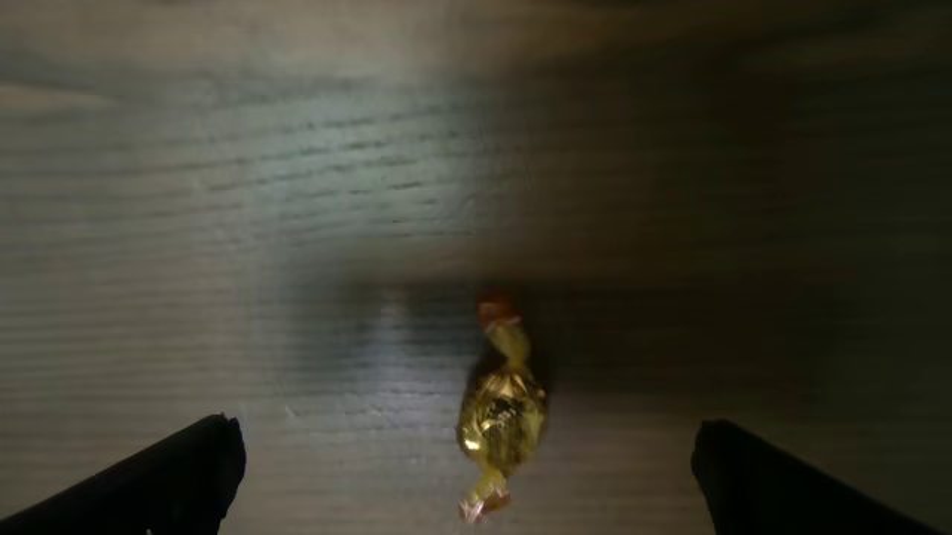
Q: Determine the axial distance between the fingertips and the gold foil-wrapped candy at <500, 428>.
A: 0.3 inches
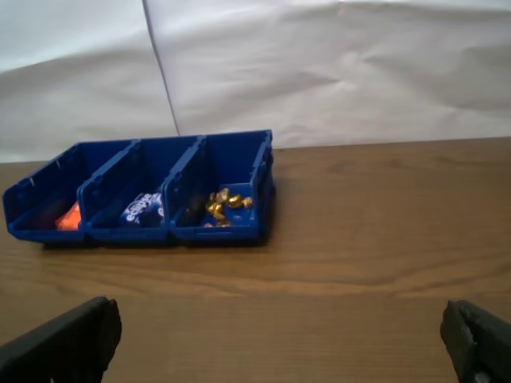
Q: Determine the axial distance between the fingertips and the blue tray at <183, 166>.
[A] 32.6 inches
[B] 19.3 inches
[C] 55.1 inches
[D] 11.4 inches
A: D
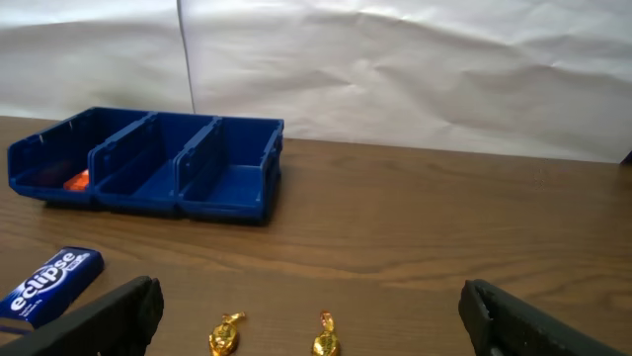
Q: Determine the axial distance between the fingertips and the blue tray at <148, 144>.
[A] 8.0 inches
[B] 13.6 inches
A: B
